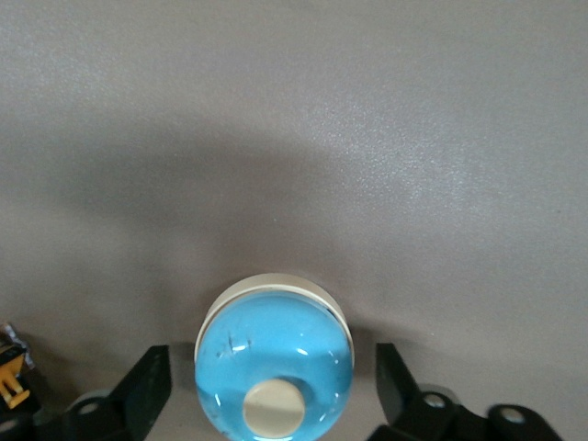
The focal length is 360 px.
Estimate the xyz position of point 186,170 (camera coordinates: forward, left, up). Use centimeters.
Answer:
(14.1, 4.3, 2.0)

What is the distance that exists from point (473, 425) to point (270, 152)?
11.2 cm

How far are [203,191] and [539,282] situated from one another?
14.6 cm

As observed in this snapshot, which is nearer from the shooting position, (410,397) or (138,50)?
(410,397)

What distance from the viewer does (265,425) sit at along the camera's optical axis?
0.112 m

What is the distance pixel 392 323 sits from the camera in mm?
152

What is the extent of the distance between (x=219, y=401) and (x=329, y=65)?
12.7cm

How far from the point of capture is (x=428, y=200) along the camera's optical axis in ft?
0.472

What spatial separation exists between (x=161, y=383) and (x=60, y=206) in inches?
3.22

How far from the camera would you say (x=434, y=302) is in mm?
151

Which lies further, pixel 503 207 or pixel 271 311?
pixel 503 207

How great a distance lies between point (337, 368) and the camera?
121 millimetres

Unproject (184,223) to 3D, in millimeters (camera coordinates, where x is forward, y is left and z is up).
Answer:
(144, 45, -1)

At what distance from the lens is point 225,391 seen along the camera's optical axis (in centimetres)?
11.7

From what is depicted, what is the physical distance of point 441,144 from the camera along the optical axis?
0.461 feet

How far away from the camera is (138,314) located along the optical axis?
150 mm
